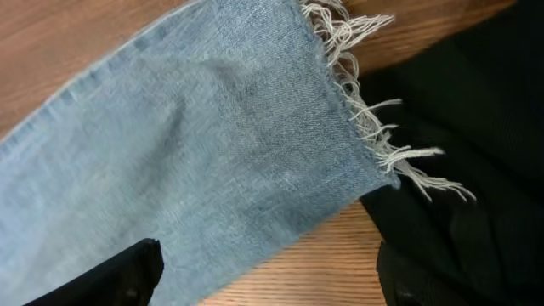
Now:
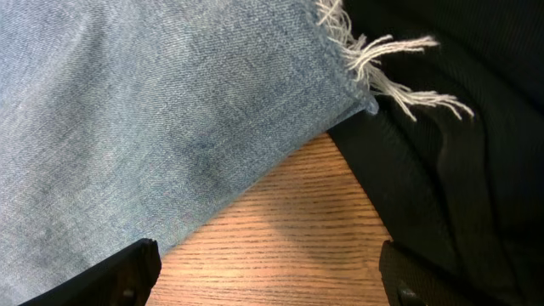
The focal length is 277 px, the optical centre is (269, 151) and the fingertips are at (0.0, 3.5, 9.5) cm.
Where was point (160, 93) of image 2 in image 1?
[231, 169]
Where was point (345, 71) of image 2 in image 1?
[376, 167]
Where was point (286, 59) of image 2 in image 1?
[331, 155]
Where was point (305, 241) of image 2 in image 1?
[339, 287]
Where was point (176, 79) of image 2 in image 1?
[245, 161]
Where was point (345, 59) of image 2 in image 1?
[377, 159]
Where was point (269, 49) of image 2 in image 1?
[320, 148]
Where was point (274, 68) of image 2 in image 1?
[322, 159]
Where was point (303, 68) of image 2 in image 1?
[344, 160]
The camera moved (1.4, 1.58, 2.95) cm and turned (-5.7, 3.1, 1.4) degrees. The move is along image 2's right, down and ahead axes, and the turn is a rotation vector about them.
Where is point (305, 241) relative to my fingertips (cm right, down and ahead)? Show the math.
Same point in image 1: (339, 287)
Lens distortion: small
Corrected for the turn = (339, 287) rotated by (5.7, -3.1, -1.4) degrees = (323, 251)
Disparity in x = 323 - 305 = 18 px
Pixels from centre = 323 - 269 = 54 px
Depth = (focal length * move right - pixels from centre * move ahead) / disparity = (277 * 1.4 - 54 * 2.95) / 18 = (387.8 - 159.3) / 18 = 228.5 / 18 = 12.7 cm
Right of the camera = (x - centre x) * depth / focal length = (305 - 269) * 12.7 / 277 = 1.7 cm
Down from the camera = (y - centre y) * depth / focal length = (241 - 151) * 12.7 / 277 = 4.1 cm
From the fingertips = (right, down, depth) - fingertips = (1.7, 4.1, 12.7) - (0.0, 3.5, 9.5) = (1.7, 0.6, 3.2) cm
Is that point where the fingertips would close? no
